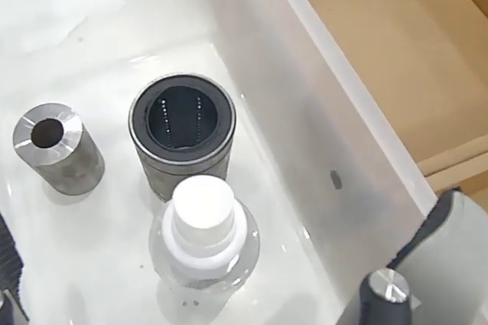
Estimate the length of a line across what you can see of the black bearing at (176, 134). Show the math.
Actual size ≈ 4.9 cm
Endpoints: (136, 149), (235, 114)
Apparent size = sqrt((235 - 136)^2 + (149 - 114)^2) = 105 px
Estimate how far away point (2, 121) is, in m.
0.247
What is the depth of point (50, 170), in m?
0.190
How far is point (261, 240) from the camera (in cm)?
21.9
